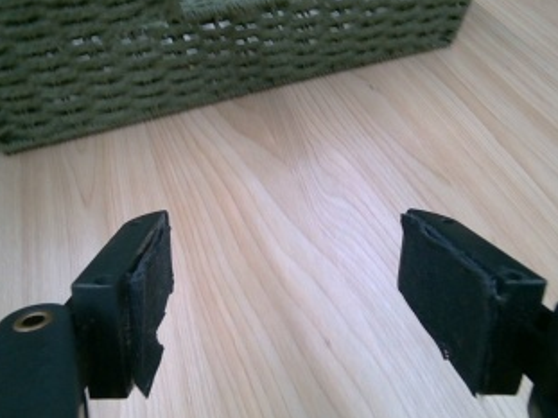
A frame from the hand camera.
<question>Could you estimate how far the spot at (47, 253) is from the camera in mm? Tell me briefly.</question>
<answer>The spot at (47, 253) appears at a camera distance of 227 mm.</answer>
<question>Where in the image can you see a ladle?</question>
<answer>I can't tell, because I don't see any ladle.</answer>
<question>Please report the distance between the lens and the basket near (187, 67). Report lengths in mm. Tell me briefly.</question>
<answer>The basket near (187, 67) appears at a camera distance of 273 mm.</answer>
